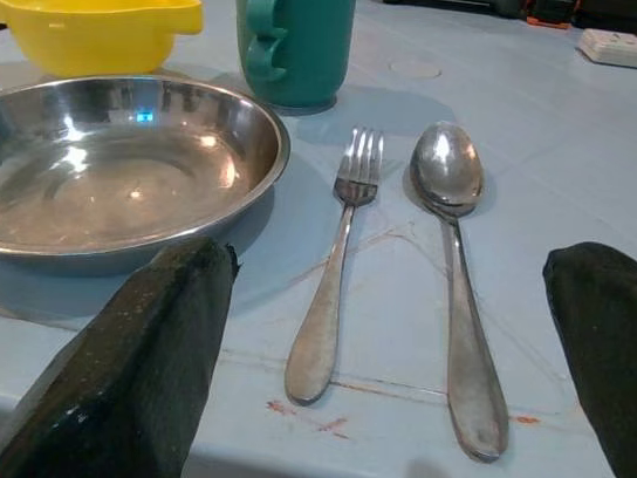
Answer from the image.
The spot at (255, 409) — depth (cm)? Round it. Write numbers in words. Sixteen centimetres.
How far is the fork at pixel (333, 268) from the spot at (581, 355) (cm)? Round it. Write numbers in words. Thirteen centimetres.
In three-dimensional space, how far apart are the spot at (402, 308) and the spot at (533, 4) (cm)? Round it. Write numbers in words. Sixty centimetres.
